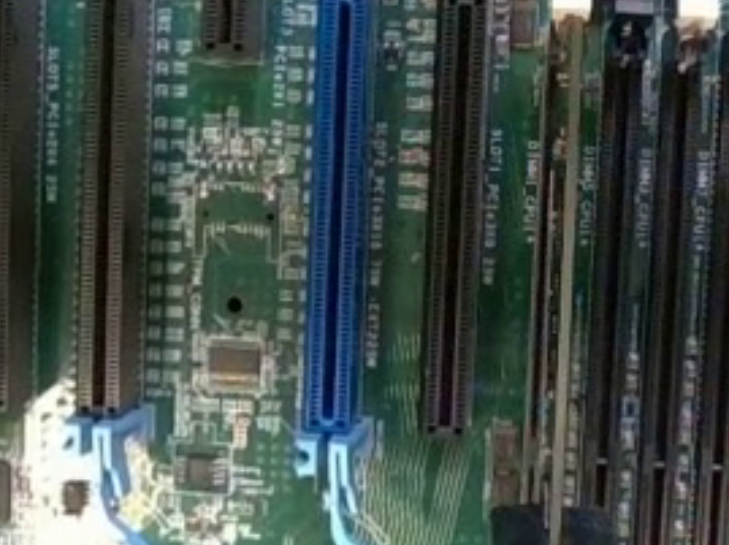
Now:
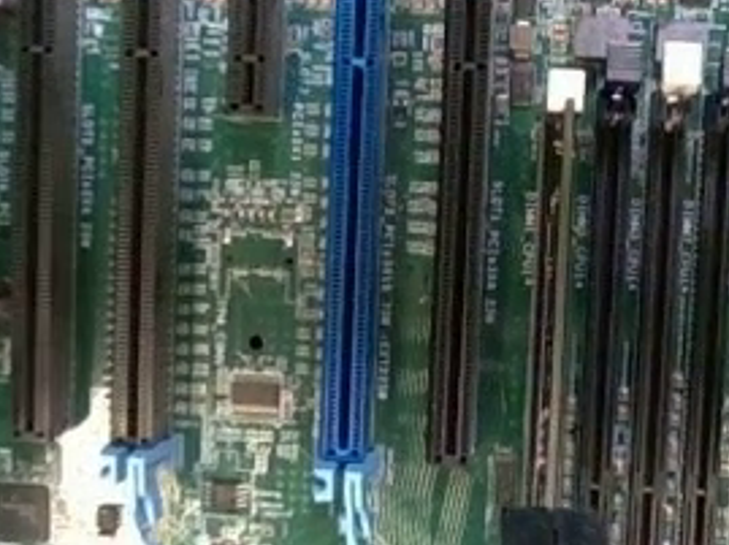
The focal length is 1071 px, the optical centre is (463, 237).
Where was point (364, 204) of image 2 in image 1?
[351, 155]
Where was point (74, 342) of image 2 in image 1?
[37, 305]
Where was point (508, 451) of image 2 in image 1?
[507, 423]
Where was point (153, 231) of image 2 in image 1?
[122, 184]
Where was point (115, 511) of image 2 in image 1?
[81, 487]
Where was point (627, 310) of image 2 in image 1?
[637, 270]
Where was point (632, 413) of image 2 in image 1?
[642, 382]
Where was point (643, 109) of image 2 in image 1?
[655, 50]
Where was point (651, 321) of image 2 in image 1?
[663, 281]
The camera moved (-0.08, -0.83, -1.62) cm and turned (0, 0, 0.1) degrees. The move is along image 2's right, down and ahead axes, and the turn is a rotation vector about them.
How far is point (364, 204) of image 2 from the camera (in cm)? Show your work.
Same point in image 1: (351, 155)
Lens distortion: small
With the camera's turn undone = (351, 155) rotated by (0, 0, -0.1) degrees = (351, 155)
Parallax in y = 155 - 204 = -49 px
Pixels from centre = 155 - 237 = -82 px
Depth = (focal length × move down - pixels from centre × move ahead) / parallax = (1071 × (-0.83) - (-82) × (-1.62)) / (-49) = (-888.93 - 132.84) / (-49) = -1021.77 / (-49) = 20.9 cm
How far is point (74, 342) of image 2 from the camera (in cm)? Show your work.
Same point in image 1: (37, 305)
Lens distortion: small
With the camera's turn undone = (37, 305) rotated by (0, 0, -0.1) degrees = (37, 306)
Parallax in x = 37 - 74 = -37 px
Pixels from centre = 37 - 463 = -426 px
Depth = (focal length × move right - pixels from centre × move ahead) / parallax = (1071 × (-0.08) - (-426) × (-1.62)) / (-37) = (-85.68 - 690.12) / (-37) = -775.8 / (-37) = 21.0 cm
